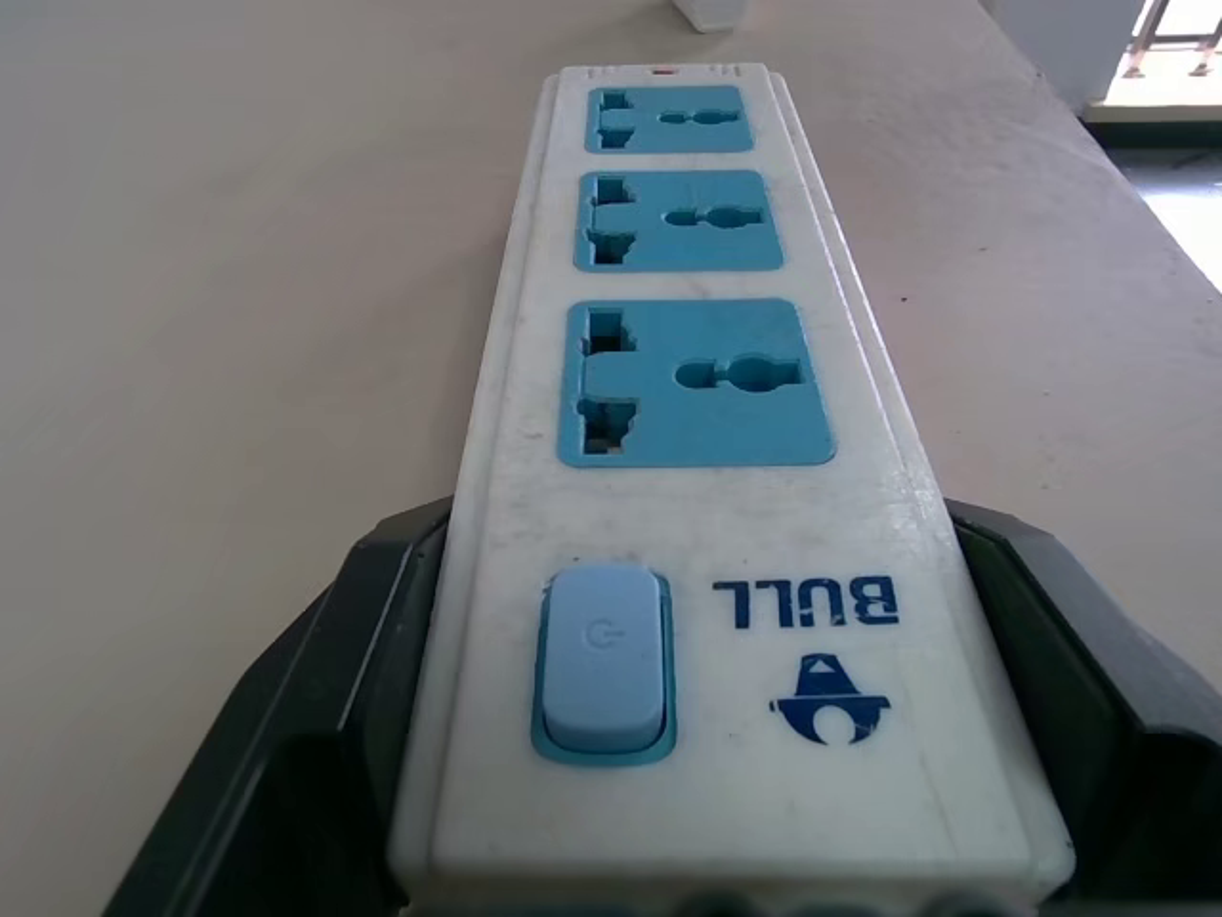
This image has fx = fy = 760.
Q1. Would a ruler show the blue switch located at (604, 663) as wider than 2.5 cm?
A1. nope

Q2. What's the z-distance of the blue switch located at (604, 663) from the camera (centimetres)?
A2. 7.0 cm

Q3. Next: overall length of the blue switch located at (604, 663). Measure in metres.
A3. 0.019 m

